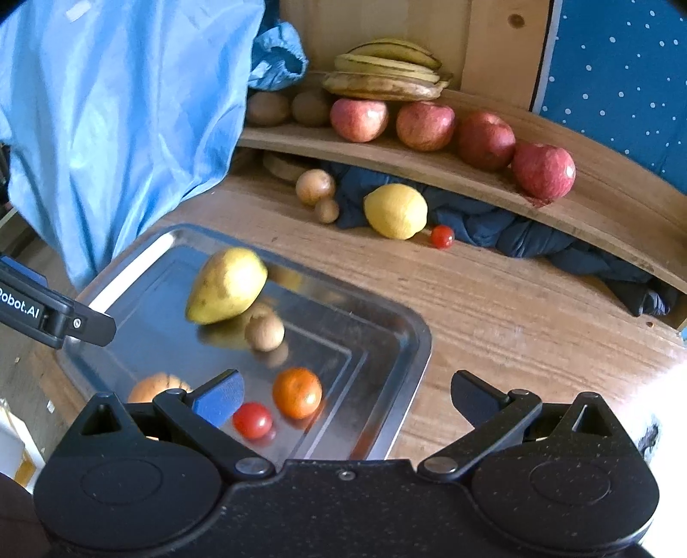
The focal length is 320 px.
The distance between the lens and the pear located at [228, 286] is 22.2cm.
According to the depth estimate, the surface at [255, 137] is 34.9cm from the camera.
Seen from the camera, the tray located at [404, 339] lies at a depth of 23.9cm.
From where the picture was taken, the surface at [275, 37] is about 28.8cm away.
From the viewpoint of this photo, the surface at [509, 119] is 29.4cm away.
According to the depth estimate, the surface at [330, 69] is 35.0cm from the camera.
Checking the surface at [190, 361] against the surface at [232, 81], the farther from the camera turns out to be the surface at [232, 81].
